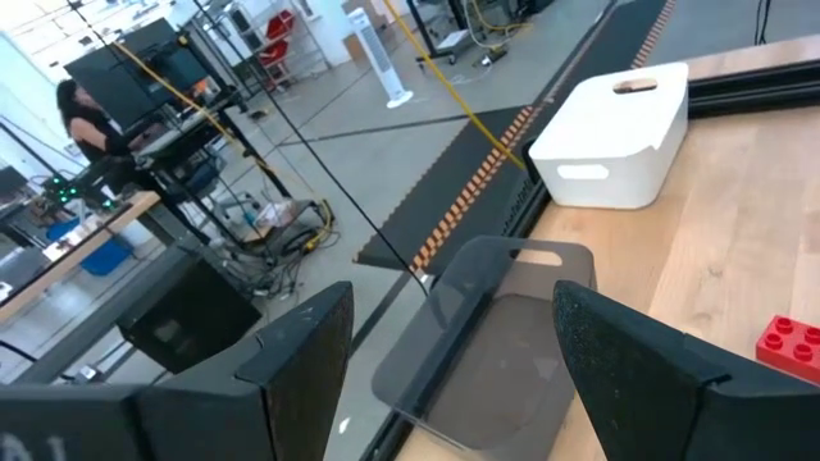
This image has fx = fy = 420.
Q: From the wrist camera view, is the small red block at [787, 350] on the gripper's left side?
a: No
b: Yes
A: a
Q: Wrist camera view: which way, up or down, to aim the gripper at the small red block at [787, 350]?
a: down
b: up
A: a
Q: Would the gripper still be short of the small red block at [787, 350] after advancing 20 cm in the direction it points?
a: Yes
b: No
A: b
